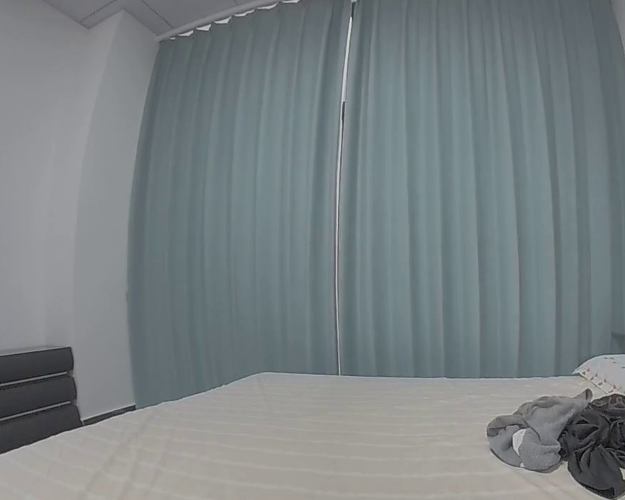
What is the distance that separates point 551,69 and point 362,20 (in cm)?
122.3

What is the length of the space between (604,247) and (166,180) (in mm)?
2812

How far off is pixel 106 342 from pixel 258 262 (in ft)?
4.16

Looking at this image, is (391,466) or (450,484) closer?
(450,484)

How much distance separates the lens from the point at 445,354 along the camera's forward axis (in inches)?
69.91

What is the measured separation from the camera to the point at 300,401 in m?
1.20

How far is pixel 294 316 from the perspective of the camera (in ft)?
7.01

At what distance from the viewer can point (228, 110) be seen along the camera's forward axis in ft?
8.41

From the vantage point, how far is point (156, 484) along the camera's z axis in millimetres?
600

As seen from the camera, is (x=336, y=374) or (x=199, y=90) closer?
(x=336, y=374)

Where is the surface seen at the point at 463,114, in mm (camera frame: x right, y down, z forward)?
(791, -794, 1936)

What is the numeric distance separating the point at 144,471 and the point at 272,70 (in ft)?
7.95

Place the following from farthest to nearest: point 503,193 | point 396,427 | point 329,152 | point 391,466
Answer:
point 329,152 → point 503,193 → point 396,427 → point 391,466

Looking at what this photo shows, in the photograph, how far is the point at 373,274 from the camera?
2.00 metres

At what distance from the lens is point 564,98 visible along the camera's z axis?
1.73 meters

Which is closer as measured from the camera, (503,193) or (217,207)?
(503,193)

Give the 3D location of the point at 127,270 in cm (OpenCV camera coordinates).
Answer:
(-135.5, 10.5, 272.9)

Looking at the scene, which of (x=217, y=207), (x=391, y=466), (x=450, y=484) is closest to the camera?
(x=450, y=484)

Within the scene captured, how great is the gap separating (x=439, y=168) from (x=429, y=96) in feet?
1.49

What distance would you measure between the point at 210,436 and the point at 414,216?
1.50 m

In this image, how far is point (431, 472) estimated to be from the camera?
1.854 ft

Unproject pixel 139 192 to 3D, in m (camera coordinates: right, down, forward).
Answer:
(-1.273, -0.441, 2.785)

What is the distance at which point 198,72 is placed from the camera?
276.0cm
